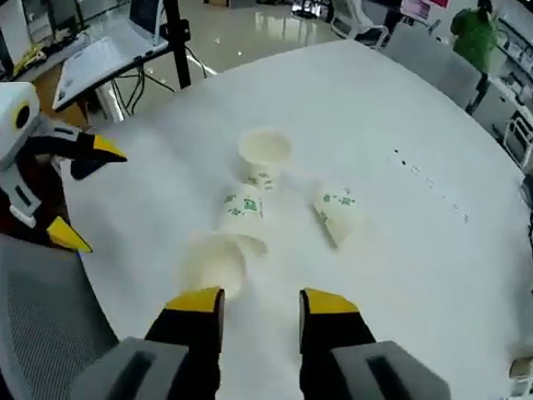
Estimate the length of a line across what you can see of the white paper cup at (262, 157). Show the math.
Real size ≈ 6.7 cm
Edge pixels: (239, 146), (283, 167)
Size in the image = √((283 − 239)² + (167 − 146)²) = 49 px
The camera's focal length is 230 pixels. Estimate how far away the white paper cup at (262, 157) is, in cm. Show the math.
Depth = focal length × real size / size in the image = 230 × 6.7 / 49 = 31.4 cm
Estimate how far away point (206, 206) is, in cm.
34.7
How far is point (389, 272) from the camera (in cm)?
28.8
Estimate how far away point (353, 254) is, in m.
0.308
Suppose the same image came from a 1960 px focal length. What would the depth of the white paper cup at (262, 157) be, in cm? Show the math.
Depth = focal length × real size / size in the image = 1960 × 6.7 / 49 = 268.0 cm
